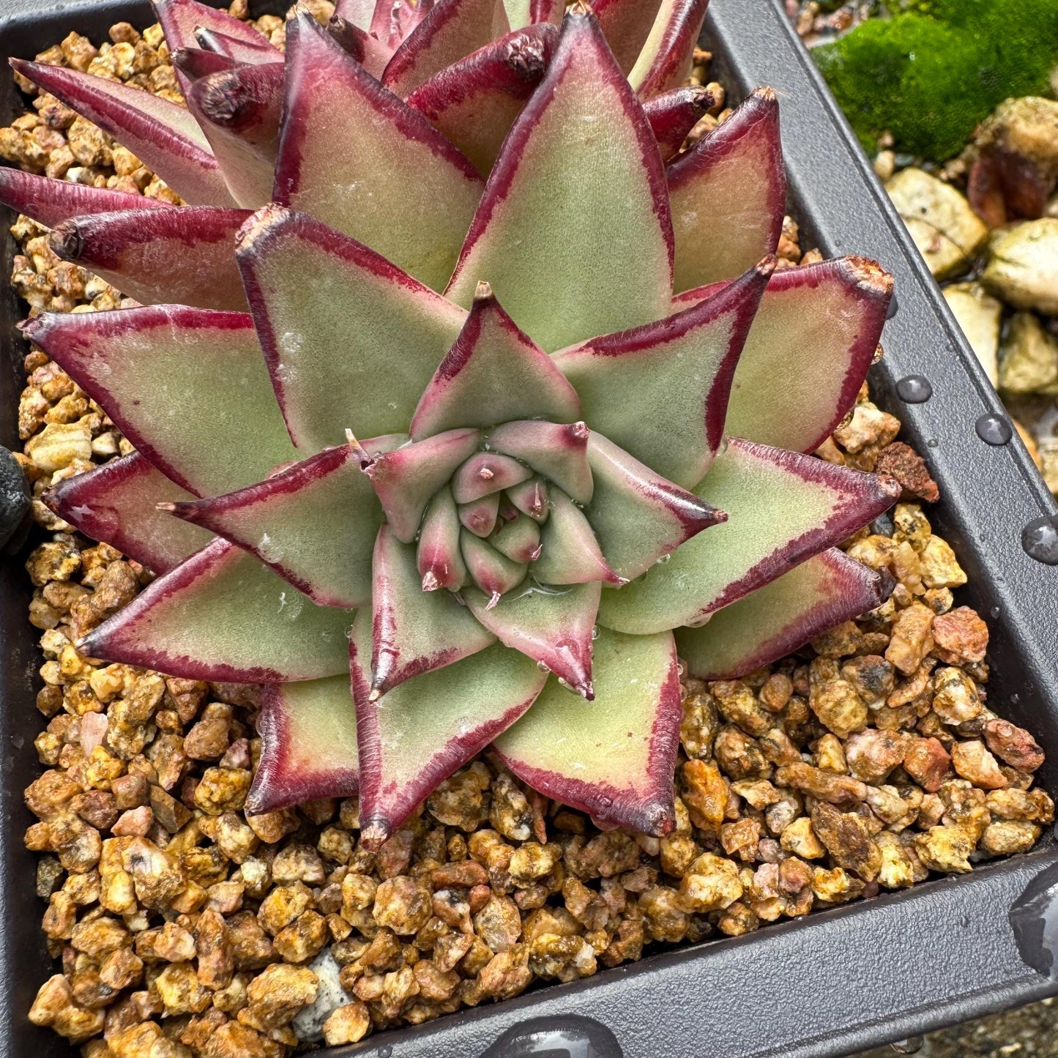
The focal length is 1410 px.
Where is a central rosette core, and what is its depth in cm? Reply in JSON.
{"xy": [494, 508], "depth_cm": 12.9}
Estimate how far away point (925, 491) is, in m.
0.162
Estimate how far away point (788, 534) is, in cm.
12.9
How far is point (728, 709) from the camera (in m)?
0.152
